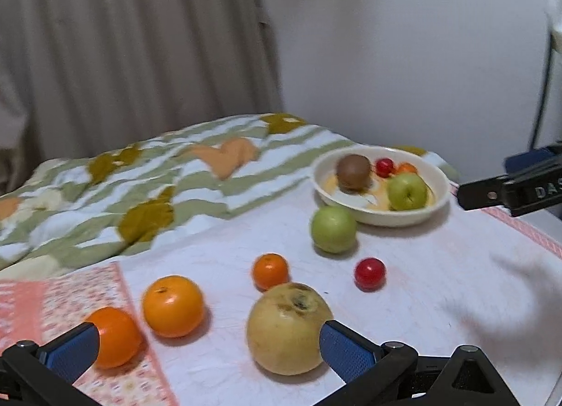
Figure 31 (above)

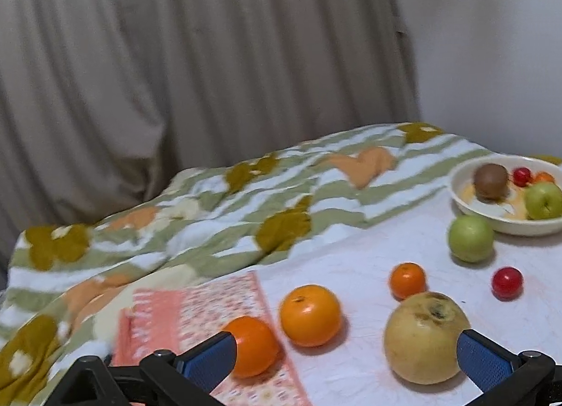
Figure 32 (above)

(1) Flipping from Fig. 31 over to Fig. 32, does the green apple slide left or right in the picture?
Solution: right
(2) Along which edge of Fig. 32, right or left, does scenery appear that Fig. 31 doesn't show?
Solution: left
